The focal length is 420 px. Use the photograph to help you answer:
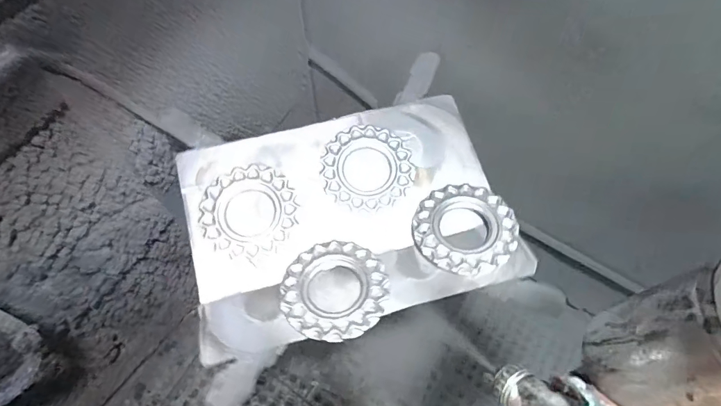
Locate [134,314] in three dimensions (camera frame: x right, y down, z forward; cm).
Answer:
(-57.0, 28.1, 104.8)

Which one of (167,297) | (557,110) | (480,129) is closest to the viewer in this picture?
(557,110)

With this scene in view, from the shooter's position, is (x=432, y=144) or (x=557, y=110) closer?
(x=432, y=144)

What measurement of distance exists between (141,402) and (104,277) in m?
0.559

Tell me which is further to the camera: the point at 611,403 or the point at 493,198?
the point at 493,198

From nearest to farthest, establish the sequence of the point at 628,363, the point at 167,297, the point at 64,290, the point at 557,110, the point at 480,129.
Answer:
the point at 628,363
the point at 64,290
the point at 557,110
the point at 480,129
the point at 167,297

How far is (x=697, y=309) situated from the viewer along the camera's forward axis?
0.671 ft

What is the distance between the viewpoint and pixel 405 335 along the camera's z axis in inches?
50.80

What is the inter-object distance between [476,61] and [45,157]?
2.789ft

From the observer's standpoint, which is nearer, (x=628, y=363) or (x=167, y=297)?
(x=628, y=363)

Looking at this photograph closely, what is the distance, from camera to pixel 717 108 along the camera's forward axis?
62.3cm

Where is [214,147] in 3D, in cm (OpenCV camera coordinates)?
(-25.7, -9.8, 73.6)

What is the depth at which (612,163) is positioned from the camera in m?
0.760

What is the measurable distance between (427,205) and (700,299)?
0.504 metres

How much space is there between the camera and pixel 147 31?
707 mm

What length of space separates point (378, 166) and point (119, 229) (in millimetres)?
520

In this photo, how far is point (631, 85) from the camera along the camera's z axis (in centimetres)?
74.9

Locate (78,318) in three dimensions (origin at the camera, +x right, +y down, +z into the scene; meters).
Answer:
(-0.570, 0.232, 0.839)

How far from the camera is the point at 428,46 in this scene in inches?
39.51

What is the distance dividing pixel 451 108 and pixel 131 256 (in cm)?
72.1

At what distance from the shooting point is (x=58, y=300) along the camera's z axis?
2.471ft

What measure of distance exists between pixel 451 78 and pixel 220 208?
61.3cm

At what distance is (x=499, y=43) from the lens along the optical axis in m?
0.929
